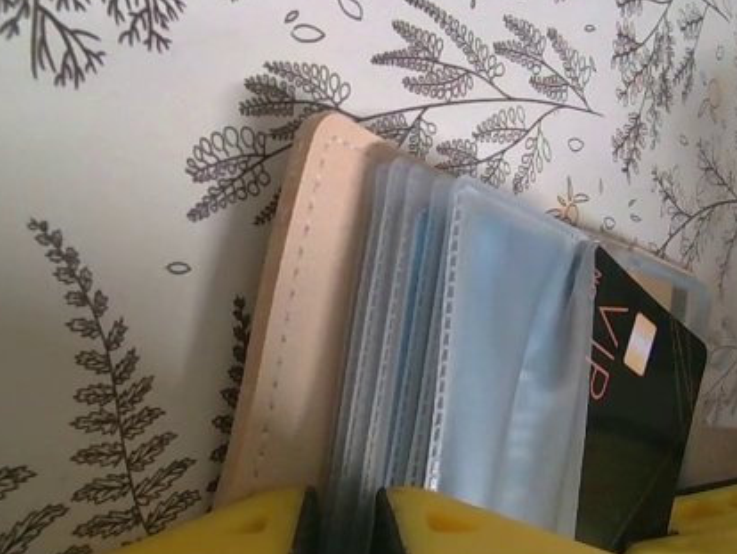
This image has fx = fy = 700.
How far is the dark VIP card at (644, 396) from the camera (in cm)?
14.4
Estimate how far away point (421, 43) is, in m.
0.118
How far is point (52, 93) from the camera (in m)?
0.076
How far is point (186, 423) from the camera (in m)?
0.089
